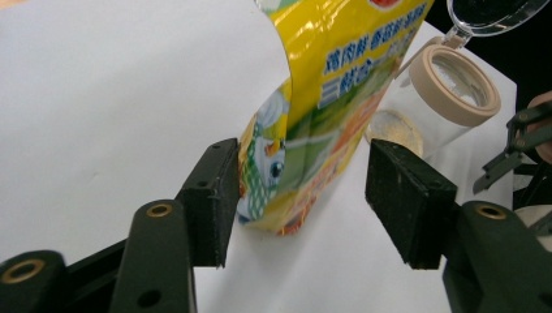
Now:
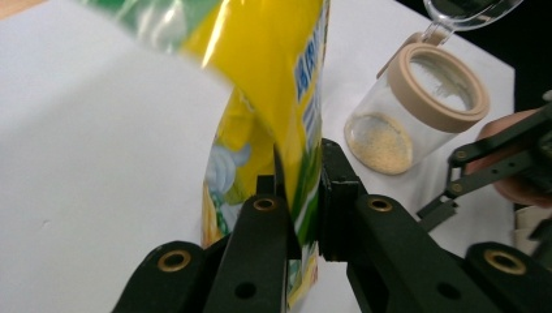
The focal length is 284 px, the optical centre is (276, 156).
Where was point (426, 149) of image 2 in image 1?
[437, 144]
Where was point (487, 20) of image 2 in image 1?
[504, 28]
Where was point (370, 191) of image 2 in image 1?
hidden
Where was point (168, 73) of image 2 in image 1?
[204, 56]
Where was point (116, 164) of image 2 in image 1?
[157, 132]
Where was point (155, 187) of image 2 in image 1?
[192, 155]
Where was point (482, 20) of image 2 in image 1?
[499, 28]
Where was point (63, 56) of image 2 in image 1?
[109, 31]
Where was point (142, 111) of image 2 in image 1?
[180, 87]
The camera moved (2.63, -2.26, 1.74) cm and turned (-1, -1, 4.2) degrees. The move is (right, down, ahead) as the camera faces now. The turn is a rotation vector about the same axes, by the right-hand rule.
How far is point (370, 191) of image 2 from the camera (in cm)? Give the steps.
Same point in image 1: hidden, so can't triangulate
Estimated depth ≈ 25.8 cm
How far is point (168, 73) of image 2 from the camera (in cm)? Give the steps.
Same point in image 1: (204, 56)
Lens distortion: small
With the camera's turn undone = (204, 56) rotated by (1, 1, -4.2) degrees = (202, 56)
Parallax in x = 202 − 168 = 34 px
Pixels from centre = 202 − 276 = -74 px
Depth = (focal length × move right − pixels from centre × move ahead) / parallax = (284 × 2.63 − (-74) × 1.74) / 34 = (746.92 − (-128.76)) / 34 = 875.68 / 34 = 25.8 cm
